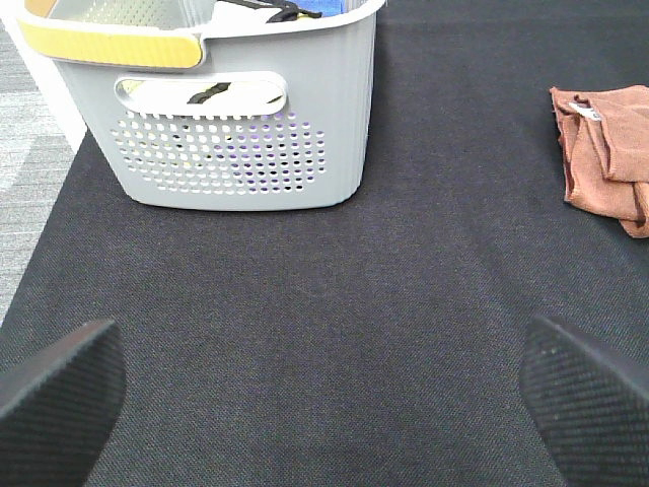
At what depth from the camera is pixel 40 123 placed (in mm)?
1542

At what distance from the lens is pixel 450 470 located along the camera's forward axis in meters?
0.315

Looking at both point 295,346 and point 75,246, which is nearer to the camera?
point 295,346

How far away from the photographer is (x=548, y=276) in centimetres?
40.0

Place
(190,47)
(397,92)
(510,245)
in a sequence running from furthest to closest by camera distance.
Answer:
(397,92) > (510,245) > (190,47)

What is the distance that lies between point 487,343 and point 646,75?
0.394m

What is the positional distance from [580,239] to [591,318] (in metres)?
0.074

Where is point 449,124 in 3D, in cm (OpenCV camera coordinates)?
(13.2, -10.1, 52.1)

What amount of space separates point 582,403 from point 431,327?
0.281 metres

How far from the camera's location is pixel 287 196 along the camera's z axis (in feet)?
1.420

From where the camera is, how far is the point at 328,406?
1.125 ft

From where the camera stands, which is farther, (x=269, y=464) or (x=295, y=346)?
(x=295, y=346)

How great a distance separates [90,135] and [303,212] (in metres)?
0.262

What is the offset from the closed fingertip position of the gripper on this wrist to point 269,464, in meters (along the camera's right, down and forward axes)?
(-0.034, 0.123, 0.201)

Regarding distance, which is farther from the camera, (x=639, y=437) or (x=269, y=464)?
(x=269, y=464)

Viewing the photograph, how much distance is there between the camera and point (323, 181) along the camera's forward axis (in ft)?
1.384

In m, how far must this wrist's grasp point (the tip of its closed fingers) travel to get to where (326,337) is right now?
0.259

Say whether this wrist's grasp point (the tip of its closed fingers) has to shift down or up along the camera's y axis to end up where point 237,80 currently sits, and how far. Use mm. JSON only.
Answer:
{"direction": "up", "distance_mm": 125}

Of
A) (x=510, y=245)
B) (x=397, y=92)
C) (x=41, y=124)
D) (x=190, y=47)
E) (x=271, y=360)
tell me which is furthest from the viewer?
(x=41, y=124)

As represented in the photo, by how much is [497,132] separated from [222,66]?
30.5 centimetres

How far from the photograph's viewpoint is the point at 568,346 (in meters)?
0.104

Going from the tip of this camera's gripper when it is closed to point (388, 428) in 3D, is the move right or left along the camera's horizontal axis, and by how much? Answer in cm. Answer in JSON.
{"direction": "right", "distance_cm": 4.4}

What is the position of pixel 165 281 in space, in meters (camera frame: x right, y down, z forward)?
(-0.129, 0.050, 0.413)

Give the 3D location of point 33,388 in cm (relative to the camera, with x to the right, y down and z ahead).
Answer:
(-4.7, 2.7, 8.3)

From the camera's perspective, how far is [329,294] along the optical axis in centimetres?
39.7

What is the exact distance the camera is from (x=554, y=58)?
0.587 m

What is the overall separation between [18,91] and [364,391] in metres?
1.717
